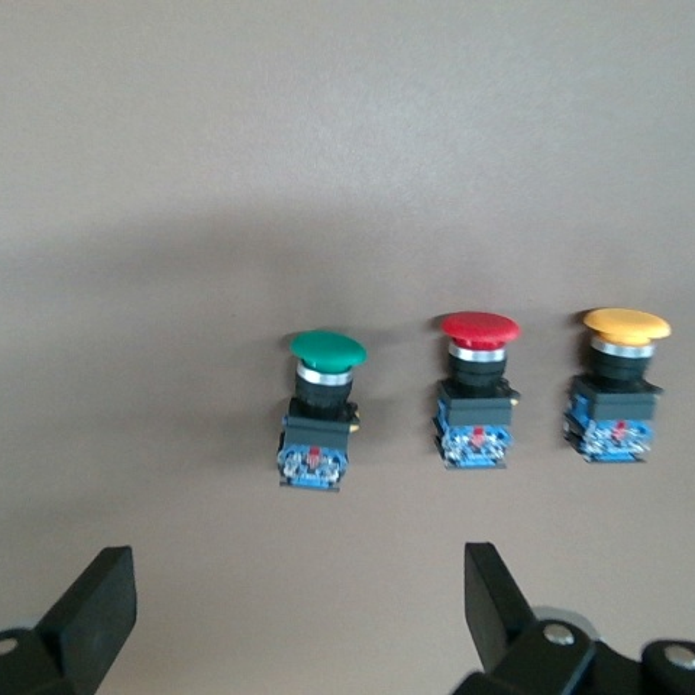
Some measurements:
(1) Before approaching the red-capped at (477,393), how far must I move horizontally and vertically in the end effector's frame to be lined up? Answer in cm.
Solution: right by 8.3 cm / up by 2.4 cm
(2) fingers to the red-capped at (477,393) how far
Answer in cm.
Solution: about 15.0 cm
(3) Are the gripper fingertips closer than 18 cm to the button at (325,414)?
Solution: yes
